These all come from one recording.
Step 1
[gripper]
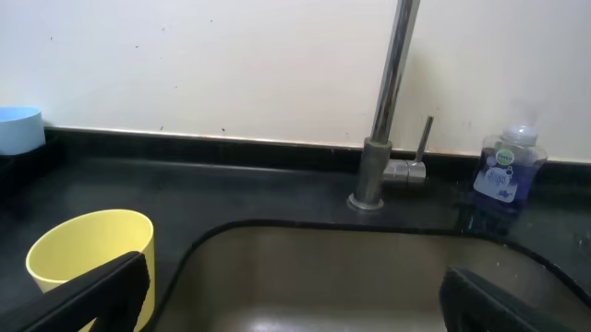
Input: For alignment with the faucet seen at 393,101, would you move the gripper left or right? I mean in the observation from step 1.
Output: right
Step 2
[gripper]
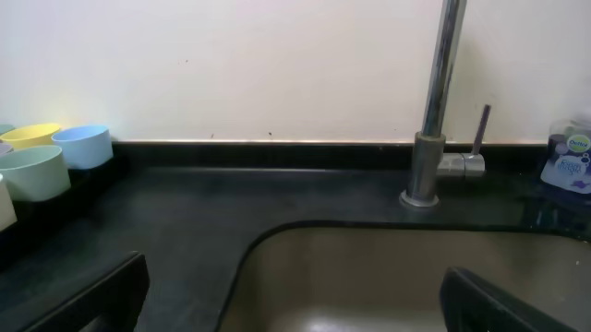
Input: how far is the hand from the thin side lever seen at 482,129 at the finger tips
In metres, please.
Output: 0.38 m
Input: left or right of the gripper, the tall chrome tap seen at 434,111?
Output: right
